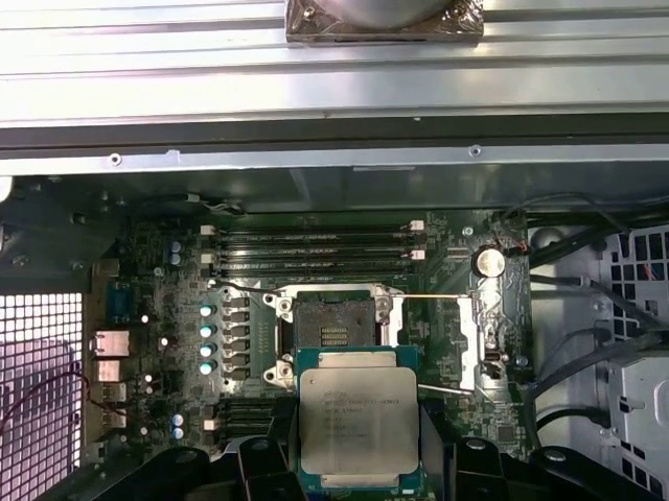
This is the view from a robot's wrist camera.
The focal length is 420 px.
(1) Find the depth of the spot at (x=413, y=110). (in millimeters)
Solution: It's 327 millimeters away.
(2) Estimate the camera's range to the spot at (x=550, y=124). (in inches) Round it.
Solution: Roughly 6 inches.
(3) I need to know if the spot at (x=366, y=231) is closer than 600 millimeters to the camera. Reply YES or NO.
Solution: YES.
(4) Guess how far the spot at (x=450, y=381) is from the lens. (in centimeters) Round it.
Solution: The camera is 30 centimeters from the spot at (x=450, y=381).
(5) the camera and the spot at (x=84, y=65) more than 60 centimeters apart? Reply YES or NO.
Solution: NO.
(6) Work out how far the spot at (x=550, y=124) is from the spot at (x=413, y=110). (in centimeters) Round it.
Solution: My estimate is 18 centimeters.
